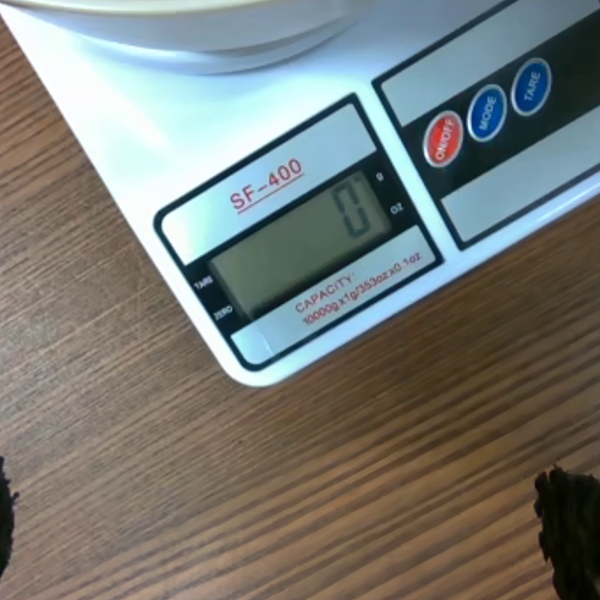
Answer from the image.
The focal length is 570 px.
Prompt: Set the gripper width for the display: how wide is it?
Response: Around 1.9cm, I'd say.

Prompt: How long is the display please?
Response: I'd put the display at 5.1cm.

